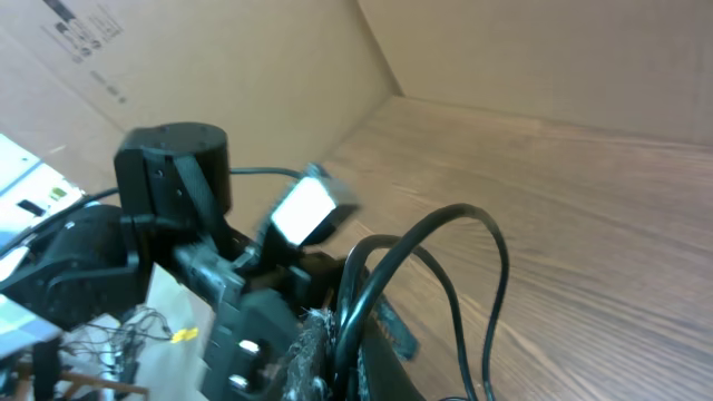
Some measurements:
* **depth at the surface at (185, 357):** 226 centimeters.
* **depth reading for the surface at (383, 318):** 26 centimeters.
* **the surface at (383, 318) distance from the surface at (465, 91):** 70 centimeters.
